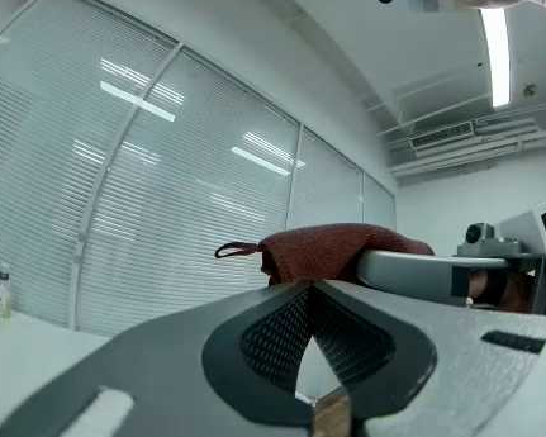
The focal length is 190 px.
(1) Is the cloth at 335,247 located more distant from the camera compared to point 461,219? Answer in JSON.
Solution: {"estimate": false}
